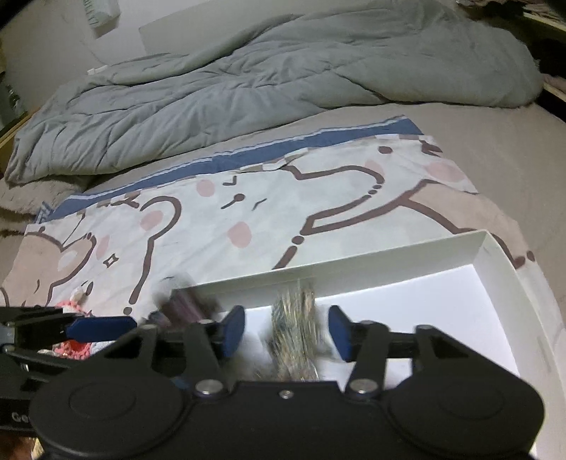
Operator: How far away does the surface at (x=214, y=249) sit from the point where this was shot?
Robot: 321 mm
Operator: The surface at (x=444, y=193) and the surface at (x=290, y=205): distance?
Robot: 205 mm
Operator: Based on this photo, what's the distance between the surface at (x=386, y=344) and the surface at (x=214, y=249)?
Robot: 276 mm
